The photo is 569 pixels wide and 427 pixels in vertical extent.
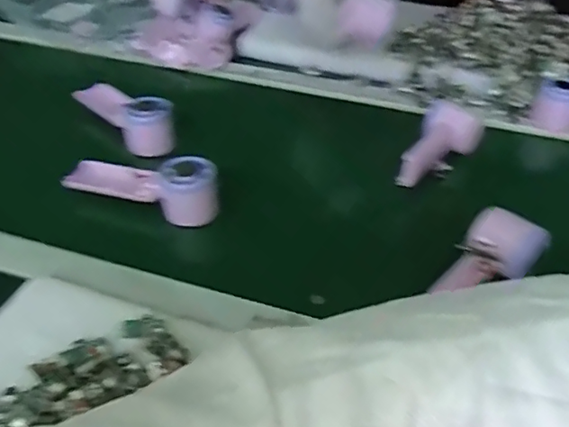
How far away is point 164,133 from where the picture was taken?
2.153 ft

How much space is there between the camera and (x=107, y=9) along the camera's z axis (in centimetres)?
104.4

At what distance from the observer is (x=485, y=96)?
0.745m

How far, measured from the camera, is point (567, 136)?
2.356 ft

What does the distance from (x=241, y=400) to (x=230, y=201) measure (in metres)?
0.507

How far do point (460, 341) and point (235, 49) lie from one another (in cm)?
72.5

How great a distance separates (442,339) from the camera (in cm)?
23.0

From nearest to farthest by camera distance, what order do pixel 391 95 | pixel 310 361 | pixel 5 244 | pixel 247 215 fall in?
pixel 310 361 → pixel 5 244 → pixel 247 215 → pixel 391 95

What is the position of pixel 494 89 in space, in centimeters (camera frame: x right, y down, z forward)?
(29.0, -17.1, 74.0)

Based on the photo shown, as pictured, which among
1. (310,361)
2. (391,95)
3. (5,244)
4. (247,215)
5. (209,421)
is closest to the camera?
(209,421)

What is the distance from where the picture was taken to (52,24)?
3.181 ft

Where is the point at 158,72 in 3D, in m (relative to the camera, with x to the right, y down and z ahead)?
(-0.196, -0.220, 0.837)

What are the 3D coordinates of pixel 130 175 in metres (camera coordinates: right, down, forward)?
(-0.169, -0.042, 0.593)

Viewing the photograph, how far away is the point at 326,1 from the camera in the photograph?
659 mm

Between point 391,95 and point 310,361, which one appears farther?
point 391,95

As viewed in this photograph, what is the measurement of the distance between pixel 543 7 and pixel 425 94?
0.648 feet

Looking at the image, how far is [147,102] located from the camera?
0.636 meters

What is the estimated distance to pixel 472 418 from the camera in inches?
8.71

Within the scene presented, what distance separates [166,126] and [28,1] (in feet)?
1.791

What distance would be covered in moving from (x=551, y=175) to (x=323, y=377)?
2.229 feet

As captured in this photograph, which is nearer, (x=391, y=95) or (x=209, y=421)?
(x=209, y=421)

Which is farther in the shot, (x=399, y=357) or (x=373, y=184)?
(x=373, y=184)

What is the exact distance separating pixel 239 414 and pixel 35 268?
406 mm
